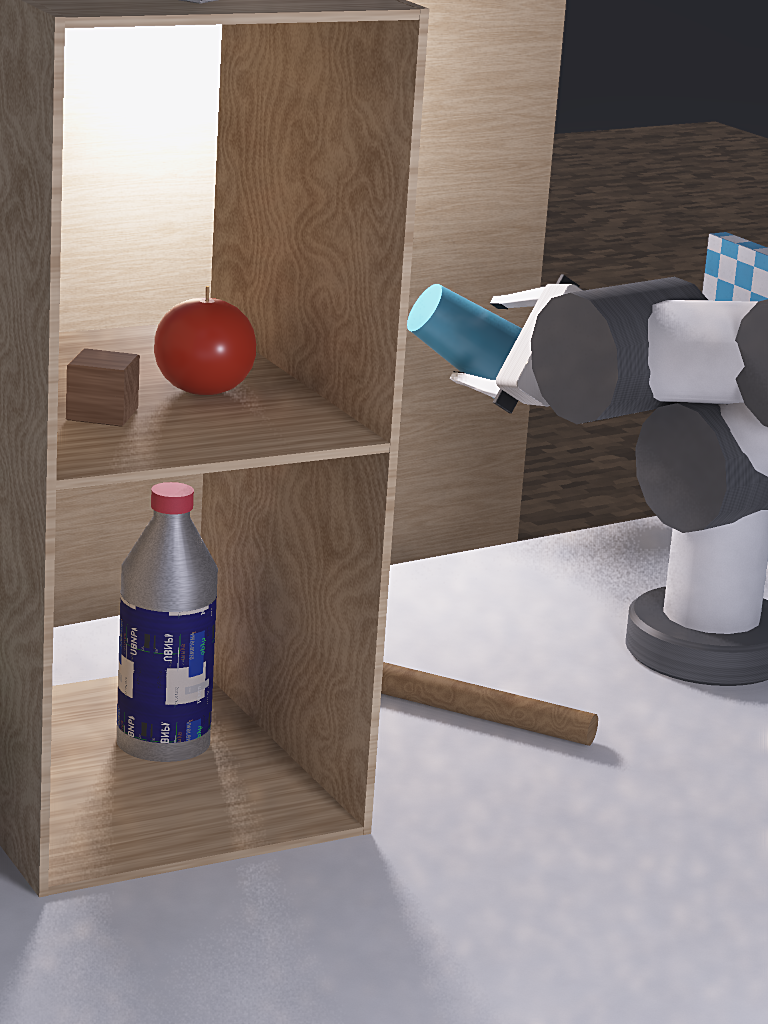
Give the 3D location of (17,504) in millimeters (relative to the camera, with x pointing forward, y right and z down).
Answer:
(1576, -231, -5)

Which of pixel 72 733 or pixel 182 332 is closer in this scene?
pixel 182 332

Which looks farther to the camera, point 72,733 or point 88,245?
point 88,245

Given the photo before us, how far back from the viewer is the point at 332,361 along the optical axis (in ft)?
5.557

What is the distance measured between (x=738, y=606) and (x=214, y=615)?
0.463m

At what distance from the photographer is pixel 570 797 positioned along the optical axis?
180.8 cm

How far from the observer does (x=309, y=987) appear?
1.544 metres

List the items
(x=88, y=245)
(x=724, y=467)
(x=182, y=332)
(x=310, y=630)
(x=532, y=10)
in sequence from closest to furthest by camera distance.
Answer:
(x=182, y=332), (x=310, y=630), (x=724, y=467), (x=88, y=245), (x=532, y=10)

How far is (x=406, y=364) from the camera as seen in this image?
98.46 inches

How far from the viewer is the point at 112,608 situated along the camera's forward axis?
240.3 cm

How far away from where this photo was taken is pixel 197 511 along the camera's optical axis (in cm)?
242.0

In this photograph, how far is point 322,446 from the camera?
1618mm

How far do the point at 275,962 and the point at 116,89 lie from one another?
94.0cm

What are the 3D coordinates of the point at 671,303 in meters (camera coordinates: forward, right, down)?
(1.960, 0.225, -0.164)

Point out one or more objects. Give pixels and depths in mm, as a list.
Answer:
- cup (462, 332): 2214 mm

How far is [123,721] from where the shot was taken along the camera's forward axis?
1809 mm

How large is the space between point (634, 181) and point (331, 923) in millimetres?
5634

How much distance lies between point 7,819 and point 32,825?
0.051 meters
